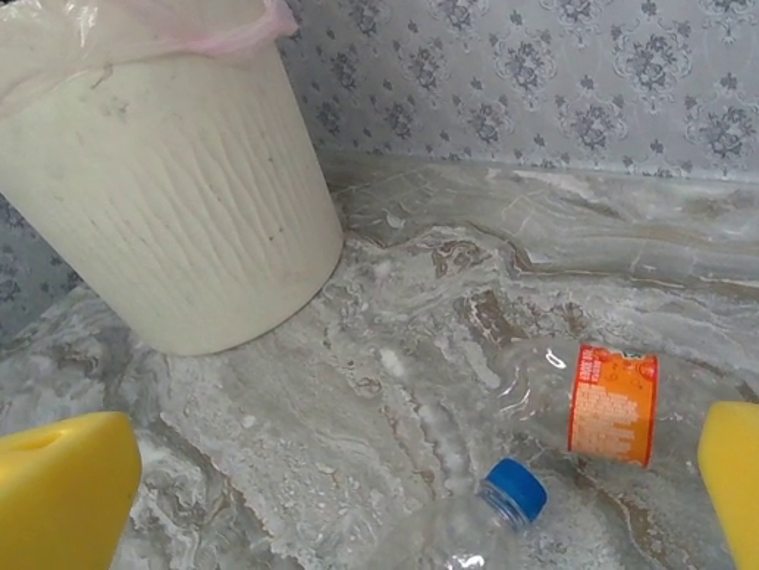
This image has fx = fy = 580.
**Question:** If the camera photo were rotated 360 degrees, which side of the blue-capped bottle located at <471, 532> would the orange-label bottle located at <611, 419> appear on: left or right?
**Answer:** right

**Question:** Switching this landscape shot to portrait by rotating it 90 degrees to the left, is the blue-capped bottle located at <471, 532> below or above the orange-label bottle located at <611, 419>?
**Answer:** below

